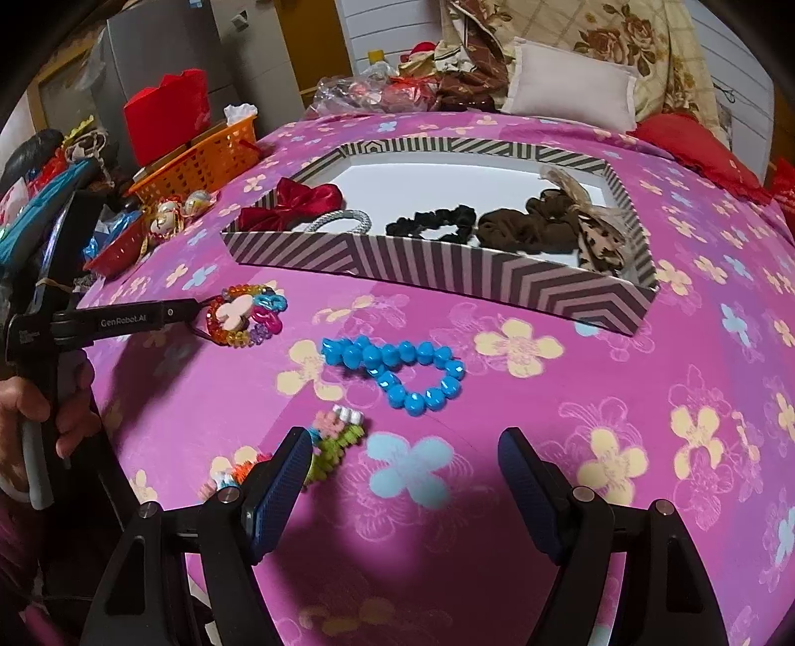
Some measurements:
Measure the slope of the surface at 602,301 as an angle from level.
87 deg
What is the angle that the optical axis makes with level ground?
47 deg
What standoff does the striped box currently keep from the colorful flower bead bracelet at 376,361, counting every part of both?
0.040 m
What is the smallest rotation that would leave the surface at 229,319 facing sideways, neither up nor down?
85 deg
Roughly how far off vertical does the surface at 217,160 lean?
9 deg
